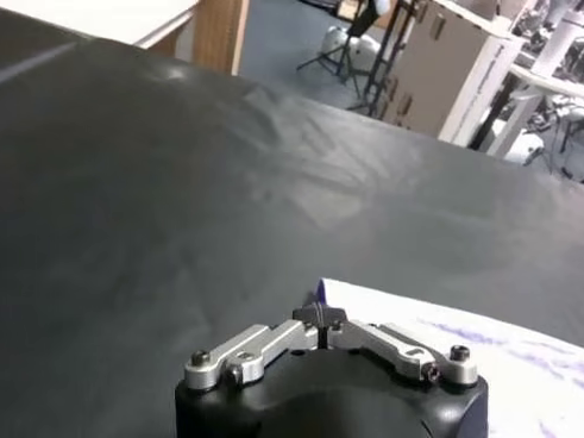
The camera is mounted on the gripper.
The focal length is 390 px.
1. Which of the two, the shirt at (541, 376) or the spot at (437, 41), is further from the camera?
The spot at (437, 41) is the more distant one.
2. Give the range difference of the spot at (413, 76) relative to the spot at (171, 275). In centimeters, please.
Around 134.6 cm deeper.
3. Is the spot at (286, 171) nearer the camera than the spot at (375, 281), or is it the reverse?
The closer one is the spot at (375, 281).
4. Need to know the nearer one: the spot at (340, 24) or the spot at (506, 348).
That would be the spot at (506, 348).
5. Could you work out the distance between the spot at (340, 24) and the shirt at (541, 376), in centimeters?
Roughly 546.3 cm in a straight line.
